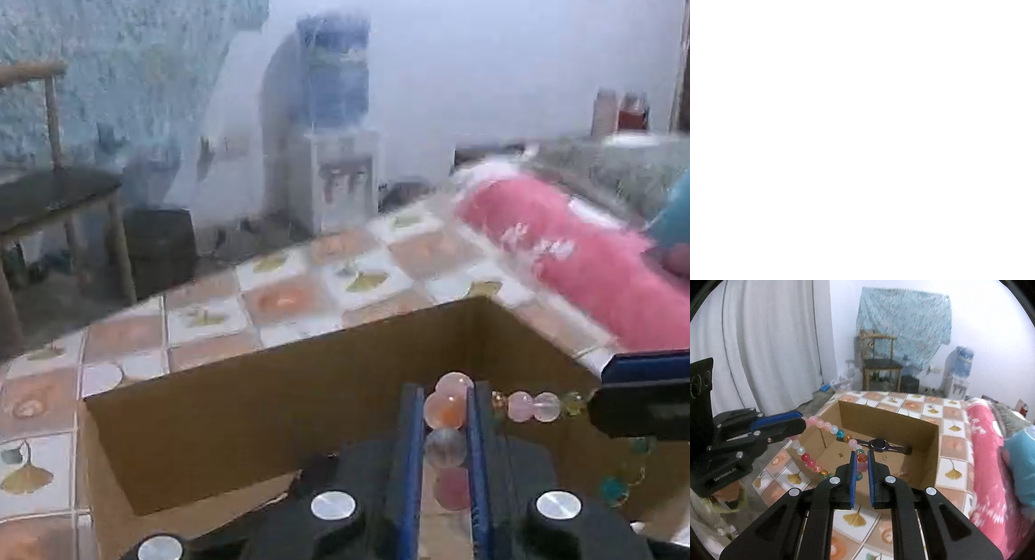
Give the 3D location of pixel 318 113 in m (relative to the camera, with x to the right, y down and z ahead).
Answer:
(-0.113, -0.611, 2.005)

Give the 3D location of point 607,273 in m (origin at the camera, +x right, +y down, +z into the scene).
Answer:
(0.295, -0.007, 0.582)

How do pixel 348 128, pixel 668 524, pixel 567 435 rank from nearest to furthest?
pixel 668 524
pixel 567 435
pixel 348 128

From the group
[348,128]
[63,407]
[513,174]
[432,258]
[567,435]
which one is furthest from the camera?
[348,128]

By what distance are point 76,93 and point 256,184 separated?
2.617 ft

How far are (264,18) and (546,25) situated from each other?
1392 millimetres

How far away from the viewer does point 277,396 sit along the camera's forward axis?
37.6cm

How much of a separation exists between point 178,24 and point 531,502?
2.004 metres

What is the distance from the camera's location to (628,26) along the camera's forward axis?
2.586 m

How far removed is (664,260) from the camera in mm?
580

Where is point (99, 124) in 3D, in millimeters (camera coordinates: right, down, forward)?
(-881, -528, 1784)

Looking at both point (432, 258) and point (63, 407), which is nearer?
point (63, 407)

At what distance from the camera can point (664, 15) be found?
104.53 inches

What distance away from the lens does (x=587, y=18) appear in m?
2.451

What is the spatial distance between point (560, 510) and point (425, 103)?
2.383 meters

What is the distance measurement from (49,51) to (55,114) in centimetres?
33.2

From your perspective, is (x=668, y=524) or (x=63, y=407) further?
(x=63, y=407)

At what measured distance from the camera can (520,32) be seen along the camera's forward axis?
2341 mm

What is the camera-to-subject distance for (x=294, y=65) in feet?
6.593

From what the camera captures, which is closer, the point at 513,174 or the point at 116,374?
the point at 116,374

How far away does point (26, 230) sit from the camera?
1119 mm

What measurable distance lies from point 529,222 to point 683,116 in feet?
10.095

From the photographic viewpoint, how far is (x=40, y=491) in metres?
0.386
